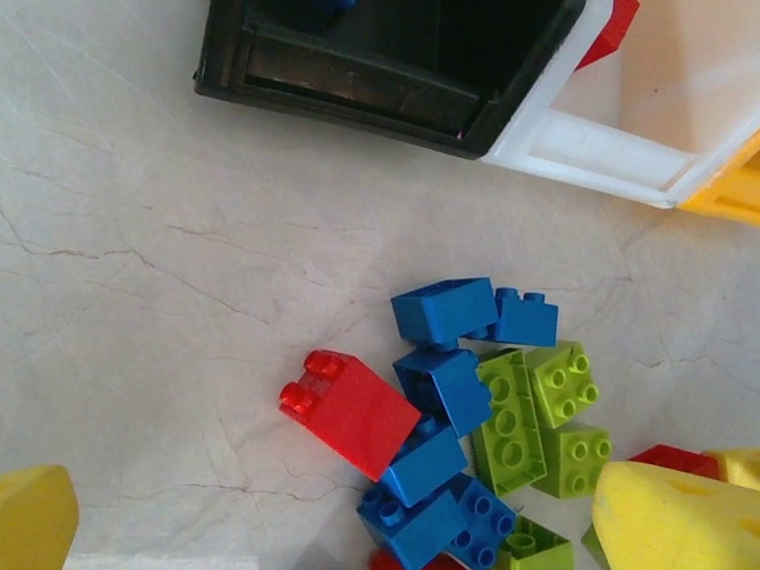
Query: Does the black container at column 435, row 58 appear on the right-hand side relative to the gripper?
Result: yes
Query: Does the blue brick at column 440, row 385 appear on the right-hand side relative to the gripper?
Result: yes
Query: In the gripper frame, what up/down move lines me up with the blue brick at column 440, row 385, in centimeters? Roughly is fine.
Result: down: 5 cm
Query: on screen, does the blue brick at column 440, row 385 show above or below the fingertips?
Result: above
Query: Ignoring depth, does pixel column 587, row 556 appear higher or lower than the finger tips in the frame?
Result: lower
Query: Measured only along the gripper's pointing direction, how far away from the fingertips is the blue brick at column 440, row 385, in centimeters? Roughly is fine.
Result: ~10 cm
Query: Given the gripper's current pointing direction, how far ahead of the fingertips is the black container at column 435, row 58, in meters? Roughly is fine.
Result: ~0.19 m
